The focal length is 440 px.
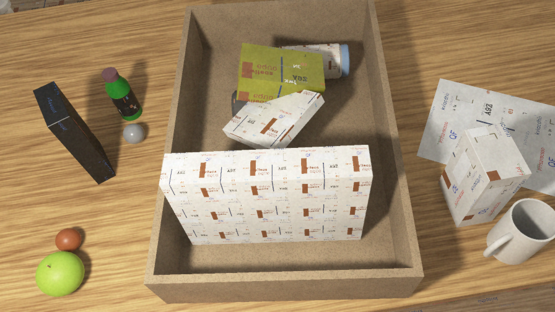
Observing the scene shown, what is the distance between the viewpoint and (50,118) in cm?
71.3

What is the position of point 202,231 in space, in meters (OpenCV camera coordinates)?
(-0.127, 0.128, 0.741)

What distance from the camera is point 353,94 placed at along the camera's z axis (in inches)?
37.08

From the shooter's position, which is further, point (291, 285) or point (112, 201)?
point (112, 201)

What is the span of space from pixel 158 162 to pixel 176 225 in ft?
0.565

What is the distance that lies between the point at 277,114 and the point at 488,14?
615 millimetres

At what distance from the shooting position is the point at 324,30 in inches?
39.31

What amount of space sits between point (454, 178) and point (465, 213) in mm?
60

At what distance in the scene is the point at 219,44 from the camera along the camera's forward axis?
1032mm

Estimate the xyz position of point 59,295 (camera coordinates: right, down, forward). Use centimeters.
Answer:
(-35.9, 23.0, 72.6)

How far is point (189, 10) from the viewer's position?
0.945m

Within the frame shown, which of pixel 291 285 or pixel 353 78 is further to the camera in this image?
pixel 353 78

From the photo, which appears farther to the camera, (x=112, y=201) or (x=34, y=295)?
(x=112, y=201)

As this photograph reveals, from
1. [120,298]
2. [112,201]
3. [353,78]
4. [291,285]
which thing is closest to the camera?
[291,285]

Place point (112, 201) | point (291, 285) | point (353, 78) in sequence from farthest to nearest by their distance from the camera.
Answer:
point (353, 78)
point (112, 201)
point (291, 285)

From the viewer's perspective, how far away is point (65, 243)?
77.0 cm

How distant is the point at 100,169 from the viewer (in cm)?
84.3

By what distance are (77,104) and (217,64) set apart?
1.067ft

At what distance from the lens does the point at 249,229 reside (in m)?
0.736

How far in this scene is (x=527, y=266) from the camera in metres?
0.729

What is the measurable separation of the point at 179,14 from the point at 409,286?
33.44 inches

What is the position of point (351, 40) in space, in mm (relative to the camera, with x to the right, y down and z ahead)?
(172, -269, 1024)

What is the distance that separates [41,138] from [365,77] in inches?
27.99
